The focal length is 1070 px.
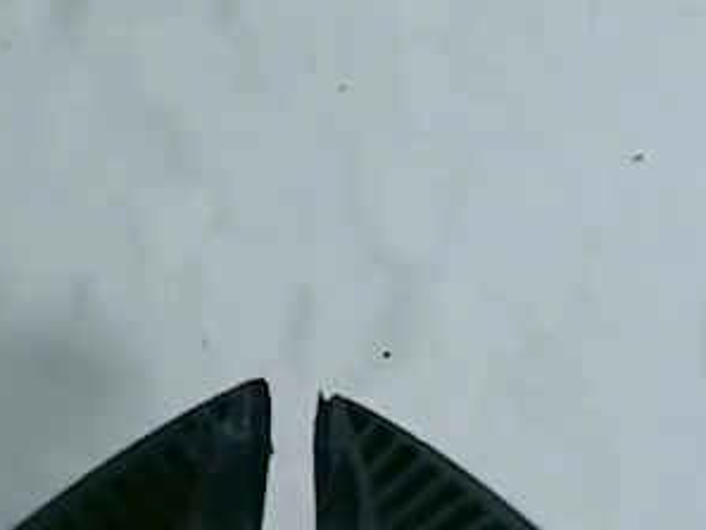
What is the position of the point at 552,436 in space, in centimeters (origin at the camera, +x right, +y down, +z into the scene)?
(3.7, 3.2, 20.1)

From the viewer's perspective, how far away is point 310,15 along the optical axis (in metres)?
0.20

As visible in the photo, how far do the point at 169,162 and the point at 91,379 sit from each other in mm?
39

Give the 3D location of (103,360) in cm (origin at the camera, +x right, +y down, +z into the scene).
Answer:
(-4.0, 1.5, 17.3)

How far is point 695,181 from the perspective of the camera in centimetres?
22.2

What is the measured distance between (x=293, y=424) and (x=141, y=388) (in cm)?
2.7

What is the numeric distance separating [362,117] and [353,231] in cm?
2.2

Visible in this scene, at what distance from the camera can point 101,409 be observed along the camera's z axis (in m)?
0.17

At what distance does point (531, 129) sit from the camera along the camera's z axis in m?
0.21

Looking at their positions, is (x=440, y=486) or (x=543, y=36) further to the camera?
(x=543, y=36)

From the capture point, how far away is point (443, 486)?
114 mm

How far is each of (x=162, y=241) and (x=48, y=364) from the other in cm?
2.8

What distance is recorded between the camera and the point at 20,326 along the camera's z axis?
169 mm

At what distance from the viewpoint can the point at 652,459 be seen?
8.17 inches

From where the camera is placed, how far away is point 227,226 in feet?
0.60

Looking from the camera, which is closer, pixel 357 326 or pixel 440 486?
pixel 440 486

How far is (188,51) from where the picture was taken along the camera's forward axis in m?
0.19

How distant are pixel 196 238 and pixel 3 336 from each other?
0.04 metres

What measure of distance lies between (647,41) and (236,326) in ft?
0.34

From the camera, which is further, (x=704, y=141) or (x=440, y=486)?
(x=704, y=141)

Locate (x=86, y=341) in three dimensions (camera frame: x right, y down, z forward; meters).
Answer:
(-0.043, 0.012, 0.173)
